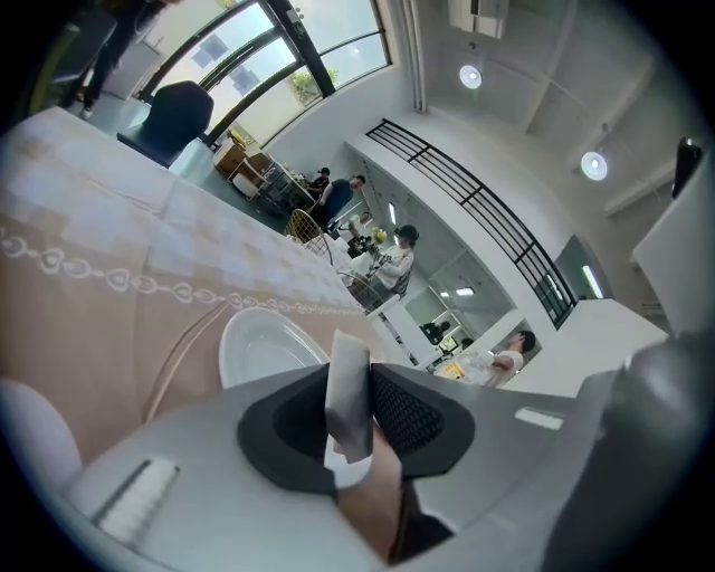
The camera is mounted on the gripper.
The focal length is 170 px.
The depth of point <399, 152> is 333.2 cm.
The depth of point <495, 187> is 258.5 cm.
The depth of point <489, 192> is 263.3 cm.
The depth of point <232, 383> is 8.1 cm.
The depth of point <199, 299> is 10.6 cm.
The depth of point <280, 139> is 257.8 cm.
